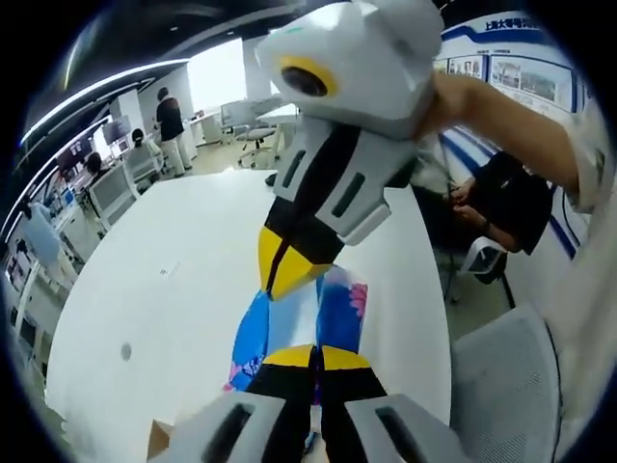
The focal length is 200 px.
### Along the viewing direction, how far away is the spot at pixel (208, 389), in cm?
22.4 cm

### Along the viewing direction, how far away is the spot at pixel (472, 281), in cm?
117.4 cm

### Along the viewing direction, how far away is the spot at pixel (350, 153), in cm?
11.2 cm

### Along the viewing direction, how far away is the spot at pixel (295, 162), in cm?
12.0 cm

